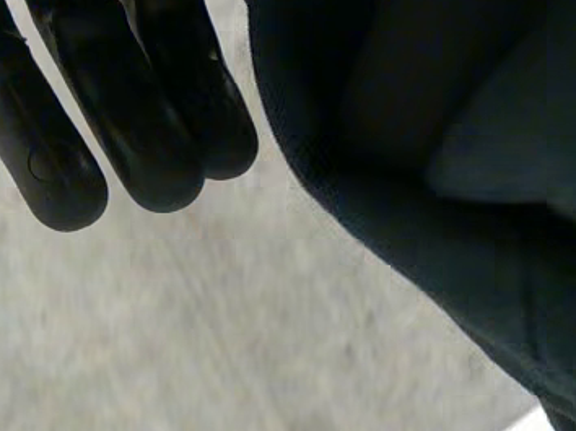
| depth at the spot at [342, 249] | 25 in |
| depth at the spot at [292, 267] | 25 in |
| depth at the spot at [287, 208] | 25 in |
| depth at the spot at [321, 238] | 25 in |
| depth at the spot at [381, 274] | 26 in |
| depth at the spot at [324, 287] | 25 in |
